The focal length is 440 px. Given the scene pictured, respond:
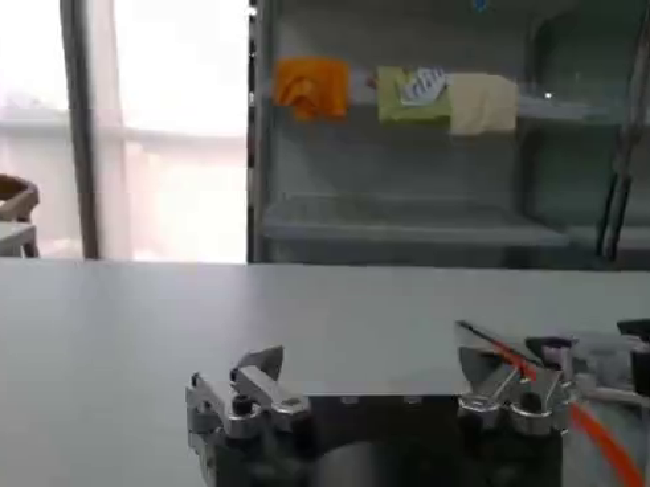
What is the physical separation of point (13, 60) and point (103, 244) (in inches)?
28.81

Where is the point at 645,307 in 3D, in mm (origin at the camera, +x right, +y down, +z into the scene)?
(427, 86, 555)

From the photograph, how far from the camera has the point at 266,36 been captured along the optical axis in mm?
1446

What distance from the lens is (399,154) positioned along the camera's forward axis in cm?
153.9

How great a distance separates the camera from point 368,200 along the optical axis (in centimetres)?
155.6

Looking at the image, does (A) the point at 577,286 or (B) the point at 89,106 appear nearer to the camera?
(A) the point at 577,286

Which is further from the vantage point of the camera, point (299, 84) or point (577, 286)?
point (299, 84)

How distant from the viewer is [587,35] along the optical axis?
4.033 ft

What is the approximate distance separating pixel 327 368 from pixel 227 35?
155.9cm

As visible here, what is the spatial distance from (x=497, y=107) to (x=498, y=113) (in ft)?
0.047

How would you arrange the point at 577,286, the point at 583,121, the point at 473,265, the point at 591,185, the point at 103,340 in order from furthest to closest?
1. the point at 473,265
2. the point at 591,185
3. the point at 583,121
4. the point at 577,286
5. the point at 103,340

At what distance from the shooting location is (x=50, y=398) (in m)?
0.328

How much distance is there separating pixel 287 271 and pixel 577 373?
0.415 meters

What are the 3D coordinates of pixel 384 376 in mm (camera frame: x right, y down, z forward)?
(52, 115, 372)

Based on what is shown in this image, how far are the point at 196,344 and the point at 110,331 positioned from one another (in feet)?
0.298

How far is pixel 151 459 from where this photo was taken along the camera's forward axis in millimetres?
272

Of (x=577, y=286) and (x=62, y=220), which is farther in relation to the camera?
(x=62, y=220)

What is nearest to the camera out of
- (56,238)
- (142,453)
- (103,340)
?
(142,453)

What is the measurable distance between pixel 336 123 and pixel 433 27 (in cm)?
46.1

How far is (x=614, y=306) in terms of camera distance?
0.555 m

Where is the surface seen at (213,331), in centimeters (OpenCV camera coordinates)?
(-11.0, 8.8, 44.1)

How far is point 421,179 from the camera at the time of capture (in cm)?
156.7

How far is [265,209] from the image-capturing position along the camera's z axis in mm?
1395
